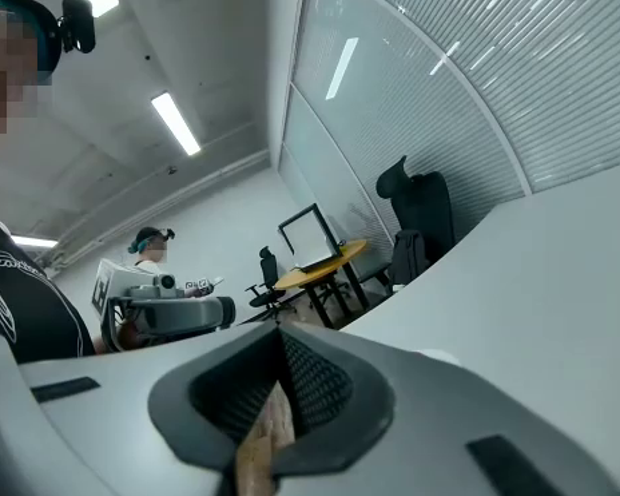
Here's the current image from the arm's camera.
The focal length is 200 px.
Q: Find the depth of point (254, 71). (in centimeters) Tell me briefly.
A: Estimated at 213 cm.
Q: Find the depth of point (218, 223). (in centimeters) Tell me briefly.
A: Estimated at 381 cm.
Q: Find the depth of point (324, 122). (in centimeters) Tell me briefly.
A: Estimated at 163 cm.
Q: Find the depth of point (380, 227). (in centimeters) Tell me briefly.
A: Estimated at 177 cm.
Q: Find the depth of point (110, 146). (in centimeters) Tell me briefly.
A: Estimated at 213 cm.
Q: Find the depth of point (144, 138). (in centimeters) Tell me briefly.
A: Estimated at 249 cm.
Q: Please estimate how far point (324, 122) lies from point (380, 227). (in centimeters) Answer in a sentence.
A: It comes to 108 cm.
